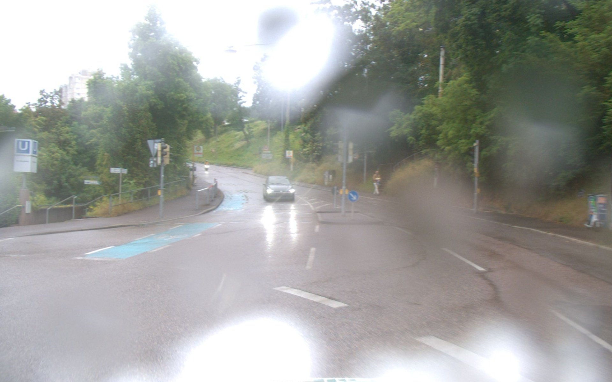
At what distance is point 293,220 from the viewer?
20.1 meters

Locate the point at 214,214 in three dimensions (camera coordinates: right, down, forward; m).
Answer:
(-4.34, 1.12, 23.07)

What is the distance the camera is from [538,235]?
1542 centimetres

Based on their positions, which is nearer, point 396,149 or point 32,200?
point 32,200

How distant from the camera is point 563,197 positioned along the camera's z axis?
21145 mm

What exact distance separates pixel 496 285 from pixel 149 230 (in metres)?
12.1

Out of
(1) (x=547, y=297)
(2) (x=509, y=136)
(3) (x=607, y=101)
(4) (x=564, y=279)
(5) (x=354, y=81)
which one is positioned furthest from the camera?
(5) (x=354, y=81)

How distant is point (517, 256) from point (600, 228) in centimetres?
701

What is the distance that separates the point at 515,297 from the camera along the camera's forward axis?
23.8 ft

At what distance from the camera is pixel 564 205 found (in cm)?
2008

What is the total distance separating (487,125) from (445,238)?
43.9ft

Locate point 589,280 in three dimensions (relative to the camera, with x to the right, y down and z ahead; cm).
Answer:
(459, 146, 848)

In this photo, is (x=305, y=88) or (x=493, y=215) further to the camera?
(x=305, y=88)

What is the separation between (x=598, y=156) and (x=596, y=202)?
1680 mm

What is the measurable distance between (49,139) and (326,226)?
68.7 metres

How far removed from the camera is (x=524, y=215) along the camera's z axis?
21.5 meters

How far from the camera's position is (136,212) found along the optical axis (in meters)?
24.3

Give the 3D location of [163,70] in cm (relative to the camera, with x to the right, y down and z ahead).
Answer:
(-876, -663, 3048)

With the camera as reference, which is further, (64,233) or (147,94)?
(147,94)

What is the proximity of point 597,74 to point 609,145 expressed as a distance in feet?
6.91

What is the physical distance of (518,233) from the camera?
605 inches

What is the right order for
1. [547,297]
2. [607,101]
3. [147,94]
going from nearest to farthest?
1. [547,297]
2. [607,101]
3. [147,94]

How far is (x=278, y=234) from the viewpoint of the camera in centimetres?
1546
